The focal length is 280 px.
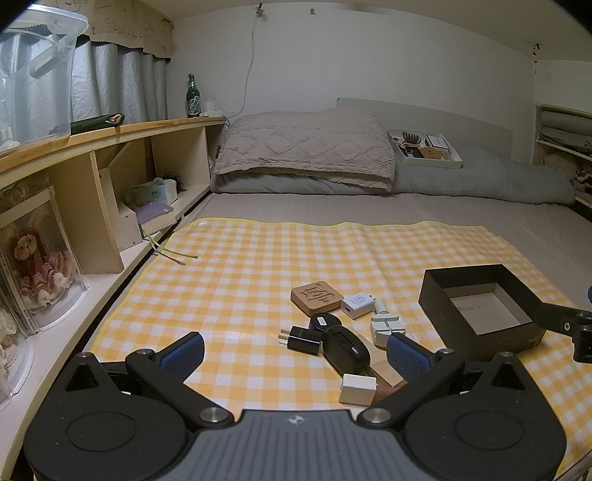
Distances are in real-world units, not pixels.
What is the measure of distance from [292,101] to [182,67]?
24.46 inches

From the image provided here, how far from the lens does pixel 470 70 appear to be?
1004mm

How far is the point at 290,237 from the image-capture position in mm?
708

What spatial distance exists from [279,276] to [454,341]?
344 millimetres

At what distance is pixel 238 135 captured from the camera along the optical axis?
98.9 centimetres

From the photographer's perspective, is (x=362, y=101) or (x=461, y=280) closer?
(x=461, y=280)

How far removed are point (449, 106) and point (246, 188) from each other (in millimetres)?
1171

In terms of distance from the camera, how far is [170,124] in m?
0.652

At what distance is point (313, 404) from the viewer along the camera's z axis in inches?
11.66

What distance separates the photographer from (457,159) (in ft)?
3.436

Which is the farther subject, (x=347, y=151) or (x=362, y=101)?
(x=362, y=101)

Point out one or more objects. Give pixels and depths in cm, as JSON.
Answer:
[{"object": "checked cloth", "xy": [259, 259], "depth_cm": 60.7}, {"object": "white charger", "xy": [357, 304], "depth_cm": 44.8}, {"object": "carved block", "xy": [316, 298], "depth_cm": 46.6}]

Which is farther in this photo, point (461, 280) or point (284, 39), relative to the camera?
point (284, 39)

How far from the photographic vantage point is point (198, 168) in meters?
1.035

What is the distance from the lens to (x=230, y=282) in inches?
20.47

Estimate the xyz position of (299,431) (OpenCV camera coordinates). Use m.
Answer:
(0.001, 0.036, 0.053)

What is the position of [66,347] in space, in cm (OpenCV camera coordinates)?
(-35.3, 12.5, 30.4)

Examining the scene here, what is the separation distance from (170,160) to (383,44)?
1183 millimetres
